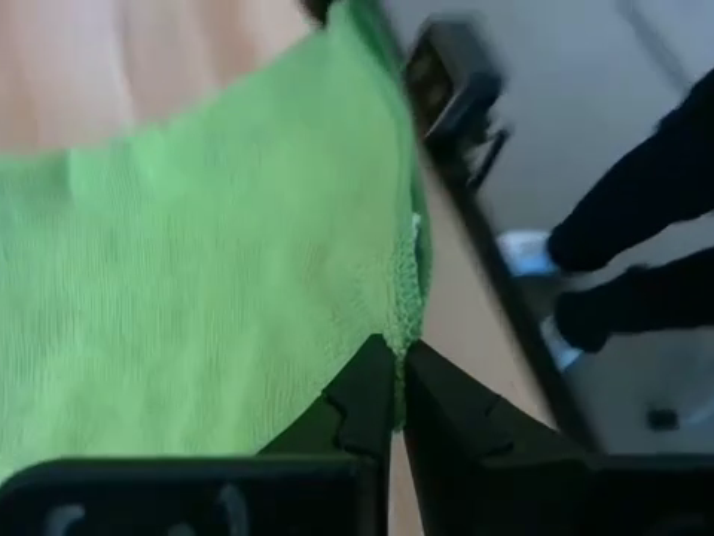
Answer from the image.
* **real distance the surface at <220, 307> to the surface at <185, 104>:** 0.111 m
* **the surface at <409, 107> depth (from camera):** 0.262 m
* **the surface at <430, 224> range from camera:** 0.247 m
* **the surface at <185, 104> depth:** 0.241 m
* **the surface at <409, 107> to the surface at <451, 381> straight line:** 0.211 m
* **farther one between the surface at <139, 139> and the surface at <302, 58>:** The surface at <302, 58>
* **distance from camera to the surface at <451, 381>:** 0.081 m
